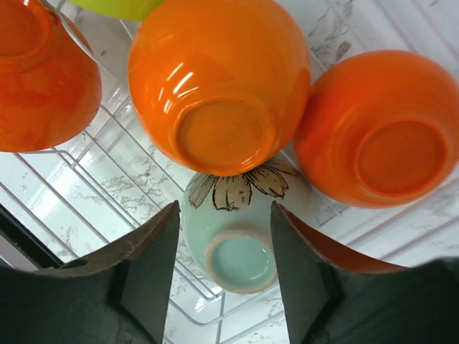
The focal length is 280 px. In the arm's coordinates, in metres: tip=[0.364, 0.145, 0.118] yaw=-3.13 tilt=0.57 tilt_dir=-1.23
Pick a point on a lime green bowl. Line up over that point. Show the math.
Lime green bowl: at (131, 10)
Going straight down, the gripper lands at: (240, 178)
Offset right in the picture ≈ -0.054 m
Offset up in the picture ≈ 0.102 m
Picture right, in the arm's axes = (cos(yaw), sin(yaw)) = (cos(-3.13), sin(-3.13)) = (-1.000, -0.012)
Picture up, in the arm's axes = (-sin(yaw), cos(yaw)) = (0.012, -1.000)
Move = offset right · picture right + offset up · picture up = -0.054 · (-1.000, -0.012) + 0.102 · (0.012, -1.000) = (0.055, -0.101) m
Goal = tip + move = (0.364, 0.145) + (0.055, -0.101) = (0.419, 0.044) m
Length of the move = √(0.055² + (-0.101)²) = 0.115 m
Already lined up (within 0.02 m)? 0.115 ≥ 0.02, so no
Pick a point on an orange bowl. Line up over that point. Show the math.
Orange bowl: at (376, 136)
Going straight down, the gripper lands at: (240, 178)
Offset right in the picture ≈ 0.079 m
Offset up in the picture ≈ 0.037 m
Picture right, in the arm's axes = (cos(yaw), sin(yaw)) = (cos(-3.13), sin(-3.13)) = (-1.000, -0.012)
Picture up, in the arm's axes = (-sin(yaw), cos(yaw)) = (0.012, -1.000)
Move = offset right · picture right + offset up · picture up = 0.079 · (-1.000, -0.012) + 0.037 · (0.012, -1.000) = (-0.079, -0.038) m
Goal = tip + move = (0.364, 0.145) + (-0.079, -0.038) = (0.285, 0.107) m
Length of the move = √((-0.079)² + (-0.038)²) = 0.088 m
Already lined up (within 0.02 m)? 0.088 ≥ 0.02, so no
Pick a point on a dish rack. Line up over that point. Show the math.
Dish rack: at (82, 193)
Going straight down, the gripper lands at: (240, 178)
Offset right in the picture ≈ -0.185 m
Offset up in the picture ≈ -0.052 m
Picture right, in the arm's axes = (cos(yaw), sin(yaw)) = (cos(-3.13), sin(-3.13)) = (-1.000, -0.012)
Picture up, in the arm's axes = (-sin(yaw), cos(yaw)) = (0.012, -1.000)
Move = offset right · picture right + offset up · picture up = -0.185 · (-1.000, -0.012) + (-0.052) · (0.012, -1.000) = (0.184, 0.054) m
Goal = tip + move = (0.364, 0.145) + (0.184, 0.054) = (0.548, 0.199) m
Length of the move = √(0.184² + 0.054²) = 0.192 m
Already lined up (within 0.02 m)? 0.192 ≥ 0.02, so no
